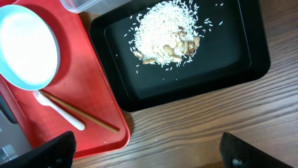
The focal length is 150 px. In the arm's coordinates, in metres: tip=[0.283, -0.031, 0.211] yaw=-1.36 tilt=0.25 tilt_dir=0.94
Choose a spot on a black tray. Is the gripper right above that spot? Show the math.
Black tray: pixel (233, 61)
Going straight down, the gripper lands at: (166, 74)
Gap right in the picture ≈ 0.121 m
Gap up in the picture ≈ 0.029 m
Picture right, in the arm's axes = (cos(yaw), sin(yaw)) = (cos(-1.36), sin(-1.36)) = (0.209, -0.978)
Picture up, in the arm's axes = (-sin(yaw), cos(yaw)) = (0.978, 0.209)
Move = gap right · picture right + gap up · picture up = 0.121 · (0.209, -0.978) + 0.029 · (0.978, 0.209) = (0.054, -0.112) m
Goal = tip + move = (0.283, -0.031) + (0.054, -0.112) = (0.337, -0.143) m
Distance to move = √(0.054² + (-0.112)²) = 0.124 m
Lined up (within 0.02 m)? 0.124 ≥ 0.02, so no
